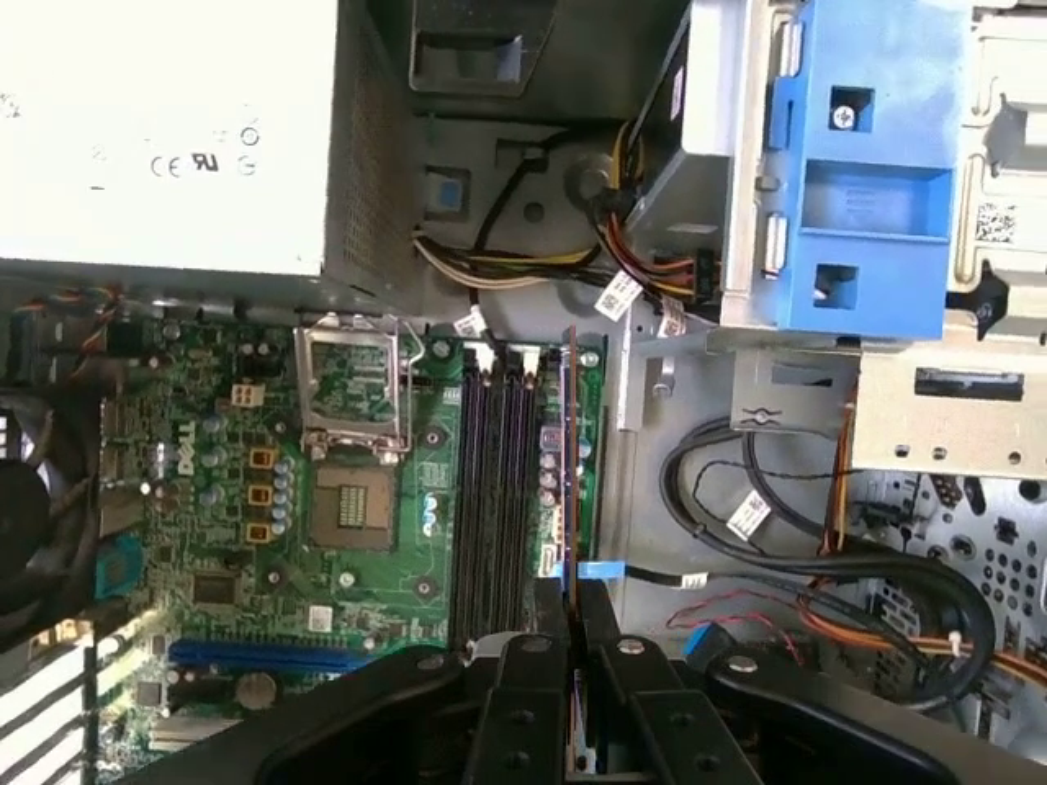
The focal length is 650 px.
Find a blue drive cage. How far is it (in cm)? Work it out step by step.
Location: (862, 143)
Edges: (770, 156), (956, 172)
Apparent size = √((956 - 770)² + (172 - 156)²) = 187 px
Physical size ≈ 4.5 cm
Distance = focal length · physical size / apparent size = 650 · 4.5 / 187 = 15.6 cm
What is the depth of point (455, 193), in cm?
31.9
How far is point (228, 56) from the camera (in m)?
0.168
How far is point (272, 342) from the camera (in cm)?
31.3
